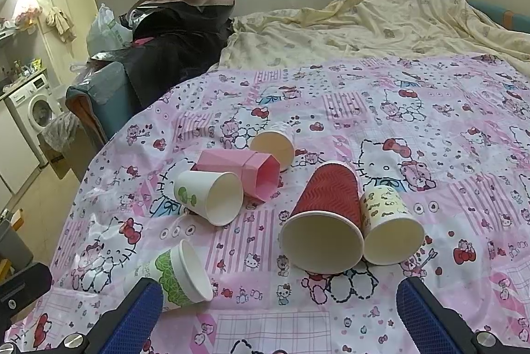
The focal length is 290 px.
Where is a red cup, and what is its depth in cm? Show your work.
Location: (320, 236)
Edges: (286, 221), (360, 216)
Size in the image = sqrt((360 - 286)**2 + (221 - 216)**2) = 74 px
True size ~ 7.6 cm
Depth = focal length * true size / size in the image = 290 * 7.6 / 74 = 29.8 cm
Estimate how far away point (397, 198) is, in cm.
29.7
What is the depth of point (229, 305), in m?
0.293
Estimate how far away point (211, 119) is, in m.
0.592
